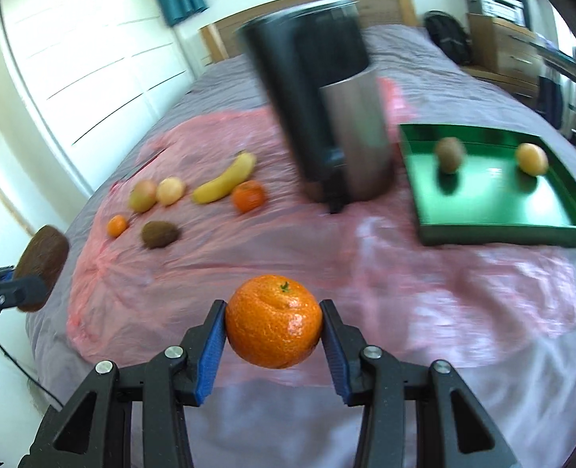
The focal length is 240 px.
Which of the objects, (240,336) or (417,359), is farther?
(417,359)

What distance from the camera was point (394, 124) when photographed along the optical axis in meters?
0.333

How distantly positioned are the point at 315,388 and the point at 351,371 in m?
0.109

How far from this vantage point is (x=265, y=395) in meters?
0.158

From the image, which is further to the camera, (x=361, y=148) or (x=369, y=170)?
(x=369, y=170)

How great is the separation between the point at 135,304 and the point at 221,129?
456 millimetres

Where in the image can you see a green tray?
[490,211]

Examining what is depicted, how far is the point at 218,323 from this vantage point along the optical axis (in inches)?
3.81

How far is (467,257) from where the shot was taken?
0.575 feet

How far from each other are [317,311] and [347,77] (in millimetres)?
198

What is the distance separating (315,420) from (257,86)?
1.006 meters

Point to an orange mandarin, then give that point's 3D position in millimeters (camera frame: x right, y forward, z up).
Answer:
[274, 321], at (-5, 91, -34)

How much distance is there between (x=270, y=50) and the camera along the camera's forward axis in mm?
123

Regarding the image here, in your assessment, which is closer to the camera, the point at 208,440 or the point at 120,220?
the point at 208,440

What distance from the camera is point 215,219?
13.03 inches

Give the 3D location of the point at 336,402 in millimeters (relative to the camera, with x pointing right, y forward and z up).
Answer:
(37, 143, -120)

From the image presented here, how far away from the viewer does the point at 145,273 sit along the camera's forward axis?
0.293 meters

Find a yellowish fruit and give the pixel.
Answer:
(532,158)

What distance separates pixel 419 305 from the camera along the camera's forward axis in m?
0.160

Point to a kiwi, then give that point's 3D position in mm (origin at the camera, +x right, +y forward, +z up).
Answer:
[450,154], at (204, 243, 100)

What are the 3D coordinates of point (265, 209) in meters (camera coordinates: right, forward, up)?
(-0.029, 0.318, 0.032)
